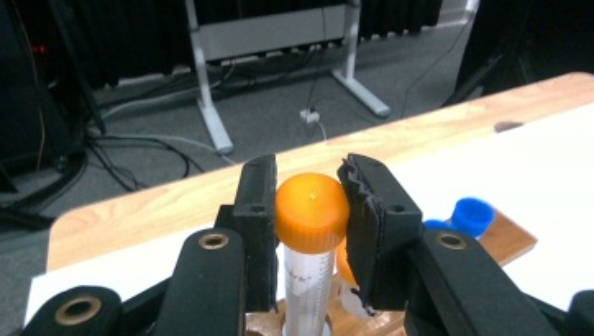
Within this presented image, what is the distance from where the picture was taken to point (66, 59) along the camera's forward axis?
1149mm

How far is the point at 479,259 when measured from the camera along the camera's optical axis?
0.220 ft

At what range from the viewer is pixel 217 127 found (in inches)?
59.31

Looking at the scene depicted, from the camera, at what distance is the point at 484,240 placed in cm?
19.9

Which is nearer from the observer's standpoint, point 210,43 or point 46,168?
point 46,168

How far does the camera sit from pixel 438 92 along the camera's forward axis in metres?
1.783

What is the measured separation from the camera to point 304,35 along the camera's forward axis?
1.677m

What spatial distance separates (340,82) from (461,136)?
1462 mm

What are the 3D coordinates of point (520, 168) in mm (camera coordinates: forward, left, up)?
(384, -234, 0)

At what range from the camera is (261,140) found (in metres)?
1.478

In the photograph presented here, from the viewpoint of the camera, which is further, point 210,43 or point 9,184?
point 210,43

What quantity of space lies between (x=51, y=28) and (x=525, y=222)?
1.347 m

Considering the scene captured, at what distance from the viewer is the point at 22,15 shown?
1052mm

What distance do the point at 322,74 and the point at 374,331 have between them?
6.275 feet

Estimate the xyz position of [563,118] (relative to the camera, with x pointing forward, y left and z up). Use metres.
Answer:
(0.461, -0.332, 0.061)

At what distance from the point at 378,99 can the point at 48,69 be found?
1348mm

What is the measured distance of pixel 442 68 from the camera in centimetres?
201.7

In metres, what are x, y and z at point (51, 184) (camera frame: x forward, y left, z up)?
(1.213, 0.877, -0.058)

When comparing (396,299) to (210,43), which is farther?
(210,43)

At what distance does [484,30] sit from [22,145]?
1.693 metres

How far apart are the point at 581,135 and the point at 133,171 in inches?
51.98

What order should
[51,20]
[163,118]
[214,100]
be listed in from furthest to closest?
[214,100] > [163,118] > [51,20]

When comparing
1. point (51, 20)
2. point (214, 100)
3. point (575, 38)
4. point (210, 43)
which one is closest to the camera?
point (51, 20)
